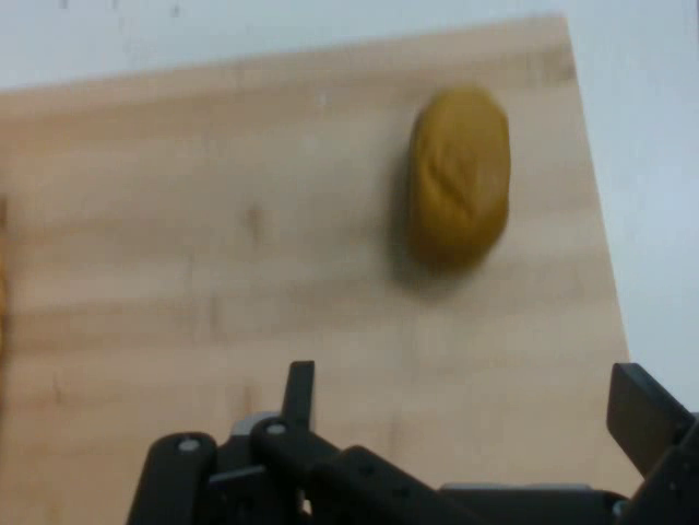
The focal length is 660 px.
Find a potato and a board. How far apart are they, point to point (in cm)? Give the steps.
Potato: at (460, 174), depth ≈ 32.7 cm
Board: at (164, 241), depth ≈ 38.2 cm
Gap in the image plane ≈ 16.5 cm
Depth gap = 38.2 - 32.7 = 5.5 cm
Straight-line distance = √(gap in the image plane² + depth gap²) = √(16.5² + 5.5²) = 17.4 cm
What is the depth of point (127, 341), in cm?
37.0
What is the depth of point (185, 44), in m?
0.416
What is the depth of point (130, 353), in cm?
36.8
